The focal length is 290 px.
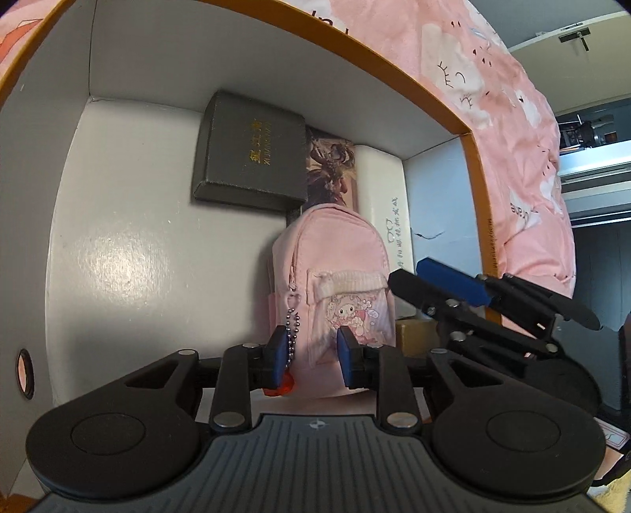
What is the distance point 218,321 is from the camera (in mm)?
182

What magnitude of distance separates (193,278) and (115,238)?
0.057 metres

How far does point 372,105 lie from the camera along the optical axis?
7.58 inches

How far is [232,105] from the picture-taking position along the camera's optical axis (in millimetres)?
172

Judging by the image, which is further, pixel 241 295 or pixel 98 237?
pixel 241 295

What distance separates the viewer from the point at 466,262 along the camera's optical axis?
22.0 cm

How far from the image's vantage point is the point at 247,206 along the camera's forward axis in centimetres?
20.4

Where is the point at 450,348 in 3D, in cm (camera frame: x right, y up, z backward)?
(6.2, -4.0, -12.3)

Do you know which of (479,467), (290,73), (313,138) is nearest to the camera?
(479,467)

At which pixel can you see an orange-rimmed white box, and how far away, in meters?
(368, 85), 0.171 meters

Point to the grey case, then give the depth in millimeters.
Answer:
(252, 154), 177 millimeters

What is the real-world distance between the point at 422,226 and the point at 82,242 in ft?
0.881

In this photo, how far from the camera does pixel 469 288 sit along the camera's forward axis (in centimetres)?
17.6

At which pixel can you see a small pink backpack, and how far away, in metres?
(335, 272), 0.171 metres

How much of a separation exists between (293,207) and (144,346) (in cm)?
13.6

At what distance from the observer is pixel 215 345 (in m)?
0.178

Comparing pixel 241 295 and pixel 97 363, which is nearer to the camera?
pixel 97 363

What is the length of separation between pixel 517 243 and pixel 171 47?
1.651 ft

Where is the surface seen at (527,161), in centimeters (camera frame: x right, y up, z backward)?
(50.6, 24.2, -54.0)

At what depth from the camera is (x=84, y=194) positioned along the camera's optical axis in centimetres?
13.7
